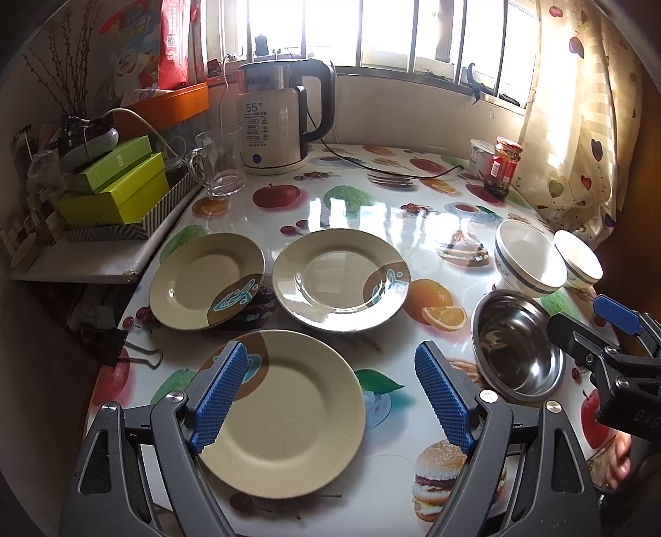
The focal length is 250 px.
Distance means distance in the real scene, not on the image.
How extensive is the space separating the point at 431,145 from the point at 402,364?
2.169ft

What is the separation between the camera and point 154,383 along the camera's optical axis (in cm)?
19.4

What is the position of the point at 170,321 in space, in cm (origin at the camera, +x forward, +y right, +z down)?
(22.4, -16.3, 4.5)

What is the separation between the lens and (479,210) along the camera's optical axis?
1.354 feet

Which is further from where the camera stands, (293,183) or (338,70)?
(338,70)

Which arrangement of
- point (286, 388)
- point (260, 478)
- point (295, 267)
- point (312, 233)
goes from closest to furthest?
point (260, 478)
point (286, 388)
point (295, 267)
point (312, 233)

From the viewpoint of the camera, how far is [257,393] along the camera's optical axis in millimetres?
196

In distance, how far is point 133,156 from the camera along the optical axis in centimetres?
31.8

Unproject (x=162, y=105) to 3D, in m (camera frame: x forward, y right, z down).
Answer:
(0.350, -0.345, -0.359)

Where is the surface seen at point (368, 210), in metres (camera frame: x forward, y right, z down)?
(0.387, 0.063, -0.105)

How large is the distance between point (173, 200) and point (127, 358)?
31.2 cm

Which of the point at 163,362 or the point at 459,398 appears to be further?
the point at 163,362

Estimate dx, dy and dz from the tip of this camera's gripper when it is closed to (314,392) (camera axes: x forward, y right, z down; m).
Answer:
(0.069, -0.012, 0.063)

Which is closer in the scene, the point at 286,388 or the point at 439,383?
the point at 439,383

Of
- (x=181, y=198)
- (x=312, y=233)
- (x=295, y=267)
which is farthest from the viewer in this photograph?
(x=181, y=198)

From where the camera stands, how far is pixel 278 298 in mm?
246

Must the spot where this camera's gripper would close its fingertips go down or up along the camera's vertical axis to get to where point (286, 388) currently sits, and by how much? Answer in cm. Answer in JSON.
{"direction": "down", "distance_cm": 6.1}

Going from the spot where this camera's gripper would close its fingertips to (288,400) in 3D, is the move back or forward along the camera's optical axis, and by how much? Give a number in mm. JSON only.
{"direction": "forward", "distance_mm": 63}

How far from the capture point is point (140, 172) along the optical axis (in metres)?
0.33

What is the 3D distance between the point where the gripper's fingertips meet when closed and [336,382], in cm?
8.7

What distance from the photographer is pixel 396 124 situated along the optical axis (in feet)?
1.94

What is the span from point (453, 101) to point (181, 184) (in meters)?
0.72

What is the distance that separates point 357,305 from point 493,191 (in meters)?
0.46

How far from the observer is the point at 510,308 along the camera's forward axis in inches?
8.90

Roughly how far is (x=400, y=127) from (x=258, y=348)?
665mm

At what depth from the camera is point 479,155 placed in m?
0.48
